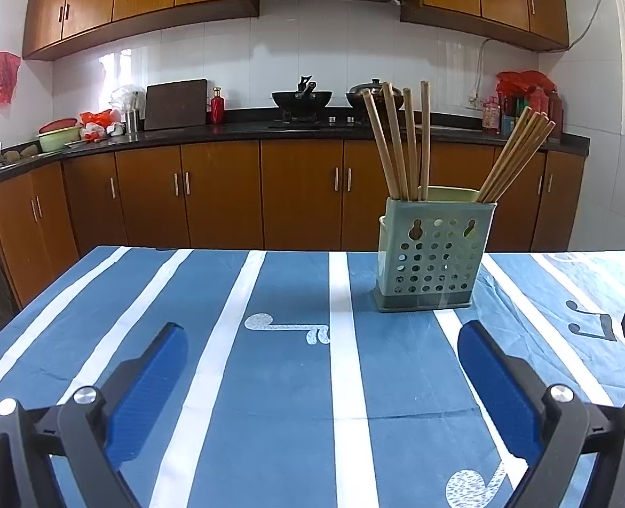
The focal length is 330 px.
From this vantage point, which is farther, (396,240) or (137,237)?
(137,237)

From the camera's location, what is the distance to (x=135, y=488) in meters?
0.172

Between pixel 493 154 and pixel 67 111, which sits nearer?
pixel 493 154

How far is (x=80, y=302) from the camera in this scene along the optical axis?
38.2cm

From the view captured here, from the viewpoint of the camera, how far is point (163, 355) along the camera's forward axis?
0.097 m

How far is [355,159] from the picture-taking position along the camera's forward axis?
4.794 ft

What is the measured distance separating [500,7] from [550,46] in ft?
1.786

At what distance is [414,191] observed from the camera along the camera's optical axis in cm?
32.9

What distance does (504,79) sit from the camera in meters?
1.702

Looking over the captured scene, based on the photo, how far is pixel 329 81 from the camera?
1.806 metres

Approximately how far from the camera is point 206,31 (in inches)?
64.36

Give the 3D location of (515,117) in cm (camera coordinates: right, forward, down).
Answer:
(132.3, 170.3, -87.2)

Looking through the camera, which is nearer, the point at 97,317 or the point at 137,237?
the point at 97,317

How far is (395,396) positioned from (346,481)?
99mm

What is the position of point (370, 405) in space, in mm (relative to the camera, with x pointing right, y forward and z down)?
(50, 266, 134)

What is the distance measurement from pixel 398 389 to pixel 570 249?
2143 mm

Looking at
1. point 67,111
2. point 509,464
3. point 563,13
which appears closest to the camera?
point 509,464

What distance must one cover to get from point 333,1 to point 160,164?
4.671 ft

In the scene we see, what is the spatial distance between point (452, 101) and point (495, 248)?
1.005 metres

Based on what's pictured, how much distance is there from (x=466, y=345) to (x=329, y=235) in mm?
1521

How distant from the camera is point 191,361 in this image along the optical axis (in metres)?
0.312

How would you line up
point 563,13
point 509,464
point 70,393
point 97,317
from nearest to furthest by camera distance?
point 509,464 → point 70,393 → point 97,317 → point 563,13

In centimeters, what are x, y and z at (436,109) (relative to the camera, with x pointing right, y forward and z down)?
(81.0, 188.4, -93.5)
